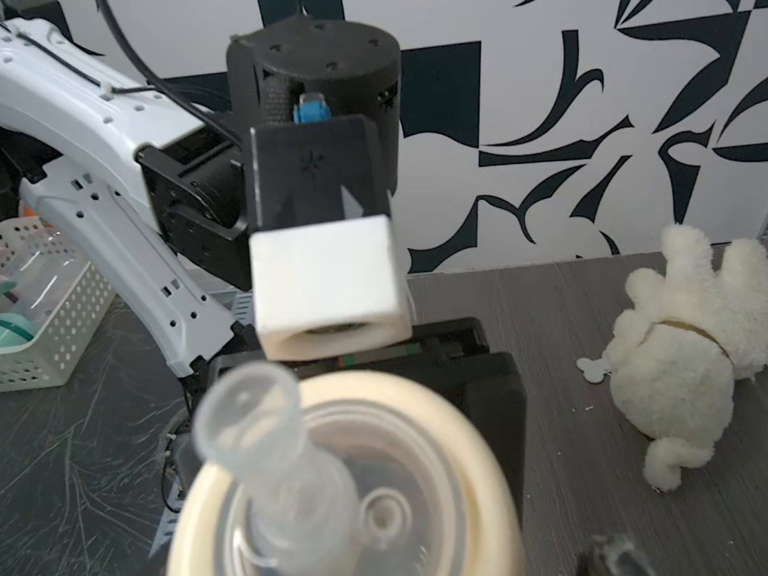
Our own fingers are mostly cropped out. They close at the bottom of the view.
How far in the gripper's pointing direction does the cream plush lie beyond the fingertips? I need it in millimetres. No need to be exact. Answer: 300
